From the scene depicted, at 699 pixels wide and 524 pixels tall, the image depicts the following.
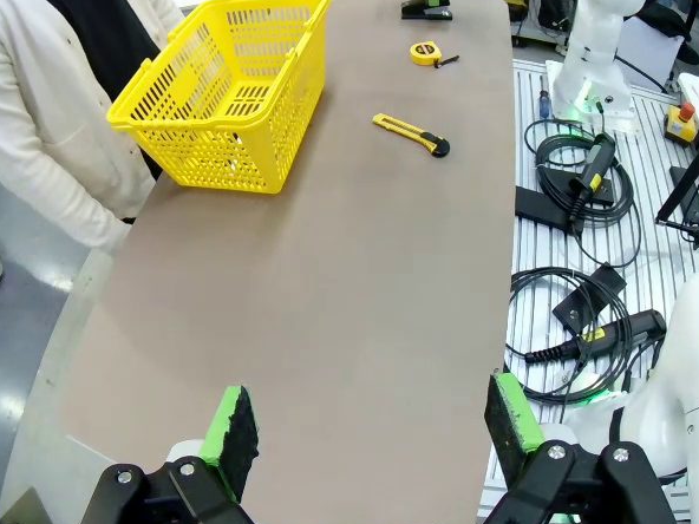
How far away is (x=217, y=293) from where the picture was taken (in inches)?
22.72

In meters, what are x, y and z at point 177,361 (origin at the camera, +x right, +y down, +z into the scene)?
(-0.231, 0.134, 0.533)

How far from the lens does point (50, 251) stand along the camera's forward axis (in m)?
1.84

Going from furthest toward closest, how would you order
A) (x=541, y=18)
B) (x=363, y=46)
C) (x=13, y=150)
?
1. (x=541, y=18)
2. (x=363, y=46)
3. (x=13, y=150)

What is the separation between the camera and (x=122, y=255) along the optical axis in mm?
629

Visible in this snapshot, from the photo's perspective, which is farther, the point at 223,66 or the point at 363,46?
the point at 363,46

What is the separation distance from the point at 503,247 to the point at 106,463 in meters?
1.53

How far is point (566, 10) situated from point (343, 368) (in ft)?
8.55

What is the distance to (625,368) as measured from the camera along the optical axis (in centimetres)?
55.6

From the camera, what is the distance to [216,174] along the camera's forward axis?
609 millimetres

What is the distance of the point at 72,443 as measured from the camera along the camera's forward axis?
1328 mm

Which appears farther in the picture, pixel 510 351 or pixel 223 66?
pixel 223 66

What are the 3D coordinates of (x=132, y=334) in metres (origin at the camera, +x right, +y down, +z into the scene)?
(-0.314, 0.106, 0.559)

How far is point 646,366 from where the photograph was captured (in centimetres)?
55.9

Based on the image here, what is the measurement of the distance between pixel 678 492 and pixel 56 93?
1.18 m

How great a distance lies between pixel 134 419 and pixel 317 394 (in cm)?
25.7

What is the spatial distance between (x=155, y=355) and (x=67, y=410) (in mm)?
177

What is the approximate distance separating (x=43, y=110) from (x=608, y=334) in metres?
0.96

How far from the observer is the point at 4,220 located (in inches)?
80.64

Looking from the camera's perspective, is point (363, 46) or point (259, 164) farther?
point (363, 46)

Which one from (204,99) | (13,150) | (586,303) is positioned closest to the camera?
(13,150)

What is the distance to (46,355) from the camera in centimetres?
153.3

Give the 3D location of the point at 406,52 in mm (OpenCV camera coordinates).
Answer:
(117, -431, 801)
